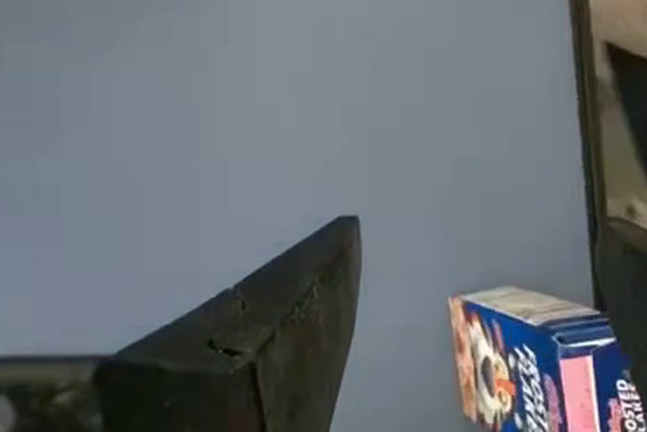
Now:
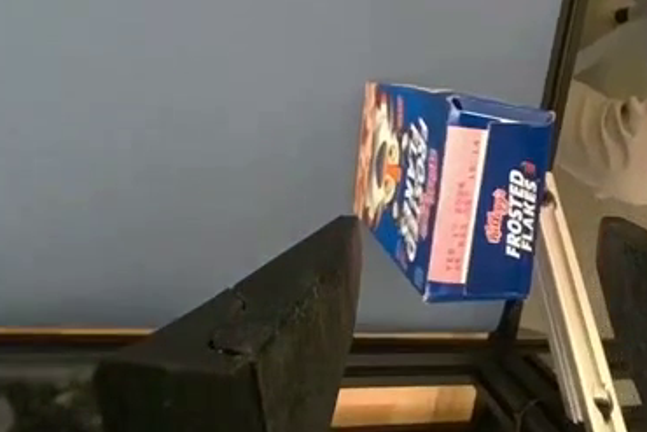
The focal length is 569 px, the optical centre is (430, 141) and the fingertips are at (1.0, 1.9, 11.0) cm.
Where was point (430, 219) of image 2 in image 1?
out of view
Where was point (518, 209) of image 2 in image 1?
[629, 409]
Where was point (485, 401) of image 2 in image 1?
out of view
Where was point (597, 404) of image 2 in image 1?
out of view
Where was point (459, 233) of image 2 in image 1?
out of view
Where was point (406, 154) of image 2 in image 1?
[516, 373]
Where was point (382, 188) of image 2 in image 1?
[495, 398]
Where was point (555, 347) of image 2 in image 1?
out of view
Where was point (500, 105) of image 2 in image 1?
[592, 327]
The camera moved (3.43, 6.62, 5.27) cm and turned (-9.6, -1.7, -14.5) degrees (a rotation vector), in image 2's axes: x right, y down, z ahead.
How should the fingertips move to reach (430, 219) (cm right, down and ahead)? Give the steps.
Same point in image 1: out of view, so can't triangulate
Depth by eye ≈ 19.6 cm
Right of the camera = (x - centre x) · depth / focal length = (430 - 430) · 19.6 / 569 = 0.0 cm
Down from the camera = (y - centre y) · depth / focal length = (219 - 141) · 19.6 / 569 = 2.7 cm
From the fingertips = (right, down, depth) - fingertips = (0.0, 2.7, 19.6) - (1.0, 1.9, 11.0) = (-1.0, 0.8, 8.6) cm
Between the fingers? no
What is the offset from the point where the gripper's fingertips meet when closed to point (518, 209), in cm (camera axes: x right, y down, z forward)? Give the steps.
Same point in image 1: (629, 409)
Lens distortion: small
Without the rotation = (629, 409) rotated by (9.6, 1.7, 14.5) degrees = (576, 343)
Shift in y = 343 - 209 = 134 px
Pixels from centre = 343 - 141 = 202 px
Depth = (focal length · move down - pixels from centre · move ahead) / shift = (569 · 6.62 - 202 · 5.27) / 134 = (3766.78 - 1064.54) / 134 = 2702.24 / 134 = 20.2 cm
Right of the camera = (x - centre x) · depth / focal length = (518 - 430) · 20.2 / 569 = 3.1 cm
Down from the camera = (y - centre y) · depth / focal length = (209 - 141) · 20.2 / 569 = 2.4 cm
From the fingertips = (right, down, depth) - fingertips = (3.1, 2.4, 20.2) - (1.0, 1.9, 11.0) = (2.1, 0.5, 9.2) cm
Between the fingers? no
